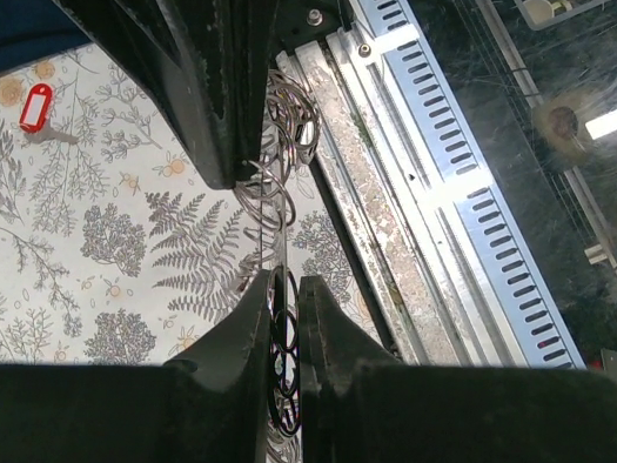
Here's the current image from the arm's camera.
The spot at (123, 339) or the spot at (252, 290): which one is nearer the camera? Return JSON.
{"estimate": "spot at (252, 290)"}
what is distance of the spot at (82, 2) to the camera
(in inches) Return JSON.
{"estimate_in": 4.0}
So how far away from us is the spot at (527, 192) in this picture, in inches? Return JSON.
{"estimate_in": 15.0}
Tell me if the spot at (336, 8) is beyond 10 inches from the camera. Return JSON.
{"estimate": true}
